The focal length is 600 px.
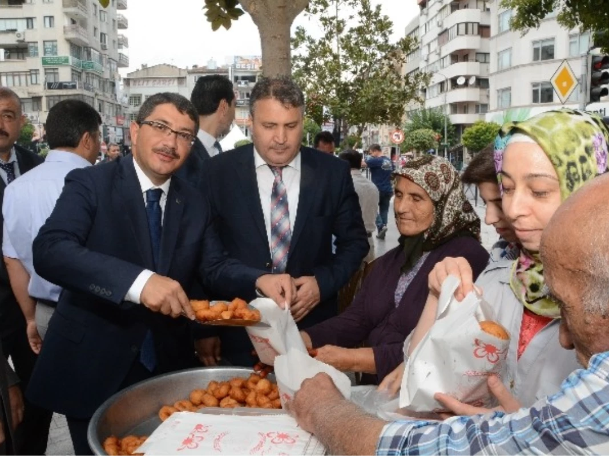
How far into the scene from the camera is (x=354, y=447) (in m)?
1.23

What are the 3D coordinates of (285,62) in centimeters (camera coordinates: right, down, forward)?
(-13, -114, 412)

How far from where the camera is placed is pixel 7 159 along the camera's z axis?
4.36 meters

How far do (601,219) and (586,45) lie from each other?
40218 mm

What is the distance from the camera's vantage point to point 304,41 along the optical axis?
16781mm

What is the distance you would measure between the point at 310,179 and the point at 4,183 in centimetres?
218

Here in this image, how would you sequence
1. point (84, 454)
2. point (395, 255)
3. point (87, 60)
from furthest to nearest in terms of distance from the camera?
1. point (87, 60)
2. point (395, 255)
3. point (84, 454)

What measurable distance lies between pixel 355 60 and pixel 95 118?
13.1 m

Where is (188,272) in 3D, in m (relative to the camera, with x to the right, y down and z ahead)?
(-0.52, 0.20, 2.71)

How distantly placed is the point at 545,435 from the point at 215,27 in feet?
14.2

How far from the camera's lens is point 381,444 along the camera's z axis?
115 cm

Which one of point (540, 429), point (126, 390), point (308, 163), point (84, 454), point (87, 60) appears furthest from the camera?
point (87, 60)

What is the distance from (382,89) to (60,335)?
14851 mm

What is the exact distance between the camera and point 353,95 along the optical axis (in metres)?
16.6

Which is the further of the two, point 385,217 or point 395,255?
point 385,217

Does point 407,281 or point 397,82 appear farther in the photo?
point 397,82

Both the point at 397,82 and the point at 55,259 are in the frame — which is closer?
the point at 55,259

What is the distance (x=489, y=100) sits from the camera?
4784cm

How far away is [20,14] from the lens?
6664 cm

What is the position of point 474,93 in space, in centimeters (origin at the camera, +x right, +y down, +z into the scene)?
(1553, -1227, 5456)

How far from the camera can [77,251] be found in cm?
230

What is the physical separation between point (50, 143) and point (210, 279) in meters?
1.82

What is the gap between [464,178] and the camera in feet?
9.23
